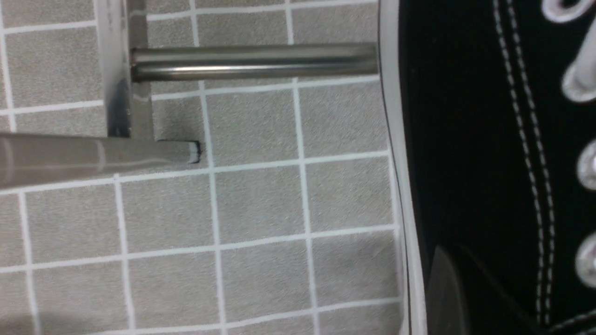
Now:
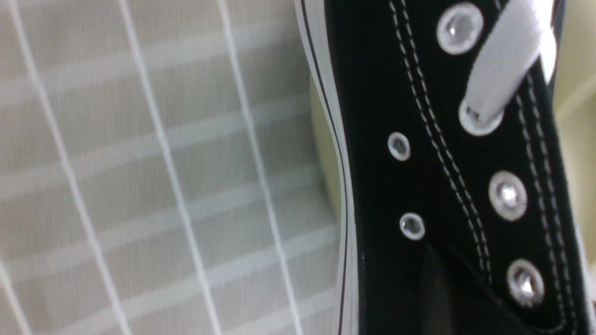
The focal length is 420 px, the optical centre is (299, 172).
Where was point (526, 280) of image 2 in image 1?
on the gripper
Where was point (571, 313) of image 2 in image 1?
on the gripper
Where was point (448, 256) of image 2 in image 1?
on the gripper
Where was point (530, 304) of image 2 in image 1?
on the gripper
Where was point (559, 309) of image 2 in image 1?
on the gripper
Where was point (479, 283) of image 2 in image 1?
on the gripper
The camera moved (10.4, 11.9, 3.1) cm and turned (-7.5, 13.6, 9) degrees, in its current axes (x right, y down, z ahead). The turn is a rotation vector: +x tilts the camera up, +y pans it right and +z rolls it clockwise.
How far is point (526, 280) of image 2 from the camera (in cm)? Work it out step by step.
Same point in image 1: it moves with the camera, so can't triangulate
Depth by eye ~ 8.8 cm
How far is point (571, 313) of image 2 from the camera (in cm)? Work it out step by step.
Same point in image 1: it moves with the camera, so can't triangulate
Depth by eye ~ 8.2 cm
